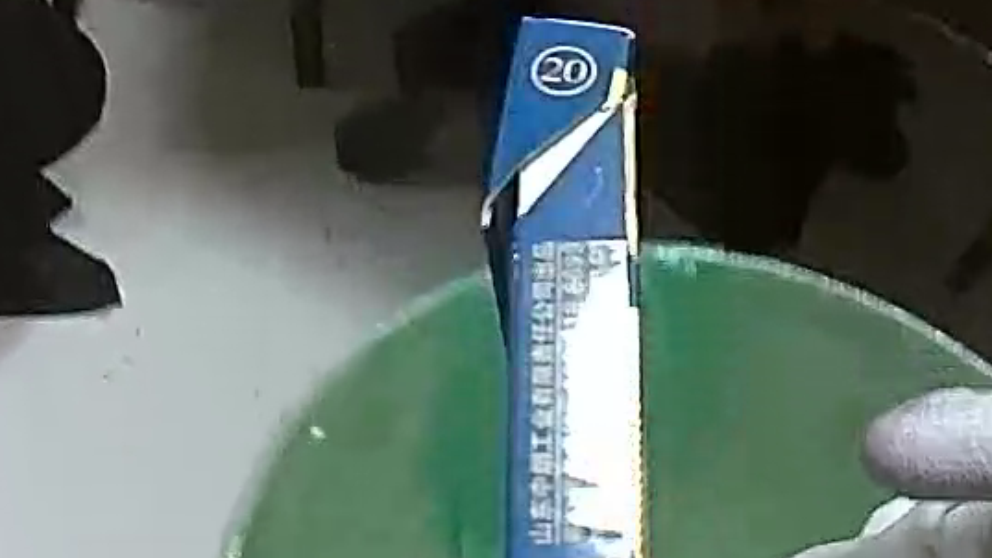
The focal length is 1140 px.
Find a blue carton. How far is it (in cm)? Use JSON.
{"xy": [564, 206], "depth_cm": 11.2}
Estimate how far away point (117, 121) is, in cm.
137.7
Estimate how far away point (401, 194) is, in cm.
136.1
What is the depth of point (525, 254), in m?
0.110
